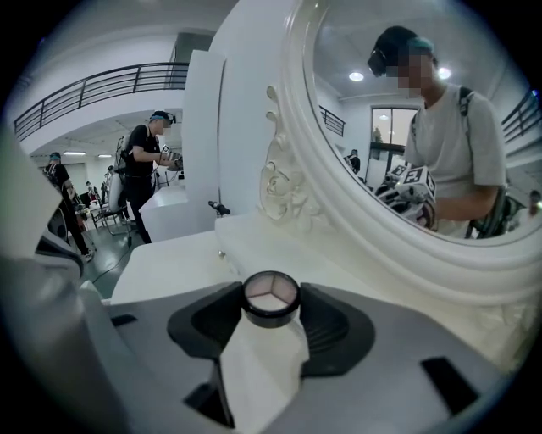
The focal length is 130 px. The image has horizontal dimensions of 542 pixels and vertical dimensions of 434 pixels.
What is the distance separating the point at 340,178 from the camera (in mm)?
154

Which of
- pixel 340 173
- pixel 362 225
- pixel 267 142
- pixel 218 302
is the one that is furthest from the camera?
pixel 267 142

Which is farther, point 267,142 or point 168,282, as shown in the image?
point 267,142

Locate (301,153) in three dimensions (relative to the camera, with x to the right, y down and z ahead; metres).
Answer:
(0.048, -0.109, 0.192)

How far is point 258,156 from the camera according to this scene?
1.231ft

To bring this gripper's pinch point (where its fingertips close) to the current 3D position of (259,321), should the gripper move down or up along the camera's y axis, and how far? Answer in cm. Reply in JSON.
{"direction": "down", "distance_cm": 2.7}

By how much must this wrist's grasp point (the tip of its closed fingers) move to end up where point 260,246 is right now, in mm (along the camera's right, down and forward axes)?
(-14, -3, 133)

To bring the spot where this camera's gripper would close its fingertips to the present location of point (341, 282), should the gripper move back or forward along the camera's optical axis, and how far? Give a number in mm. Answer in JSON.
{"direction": "forward", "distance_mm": 54}

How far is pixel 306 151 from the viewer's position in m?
0.184

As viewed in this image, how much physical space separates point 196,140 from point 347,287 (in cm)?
105.0

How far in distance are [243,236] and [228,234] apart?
0.037m

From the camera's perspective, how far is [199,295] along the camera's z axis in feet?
0.214

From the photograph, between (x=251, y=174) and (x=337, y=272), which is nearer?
(x=337, y=272)

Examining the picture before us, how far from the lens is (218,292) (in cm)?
7.3

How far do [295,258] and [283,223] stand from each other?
9.6 centimetres

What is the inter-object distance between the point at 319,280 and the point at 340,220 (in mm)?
88

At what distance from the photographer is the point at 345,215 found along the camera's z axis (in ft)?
0.500

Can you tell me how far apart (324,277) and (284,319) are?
0.111 meters

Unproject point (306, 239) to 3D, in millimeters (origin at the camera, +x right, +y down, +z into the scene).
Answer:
(66, 37, 235)

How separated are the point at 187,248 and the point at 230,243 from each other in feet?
0.693

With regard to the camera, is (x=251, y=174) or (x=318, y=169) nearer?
(x=318, y=169)

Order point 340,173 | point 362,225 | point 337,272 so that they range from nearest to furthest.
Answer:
point 362,225 → point 340,173 → point 337,272

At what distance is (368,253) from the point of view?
0.135m

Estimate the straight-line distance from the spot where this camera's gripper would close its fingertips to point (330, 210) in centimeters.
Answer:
13.0

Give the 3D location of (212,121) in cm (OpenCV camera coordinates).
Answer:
(-41.3, -68.4, 71.4)

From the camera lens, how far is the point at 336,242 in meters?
0.183

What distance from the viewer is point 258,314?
82 millimetres
